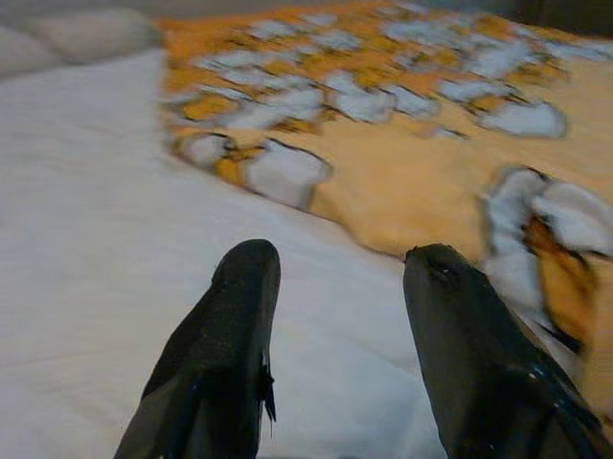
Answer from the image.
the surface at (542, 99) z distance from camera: 24.3 inches
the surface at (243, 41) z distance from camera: 39.9 inches
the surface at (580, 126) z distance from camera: 21.5 inches
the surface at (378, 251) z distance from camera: 15.5 inches
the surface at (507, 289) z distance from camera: 13.3 inches
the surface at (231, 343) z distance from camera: 2.4 inches
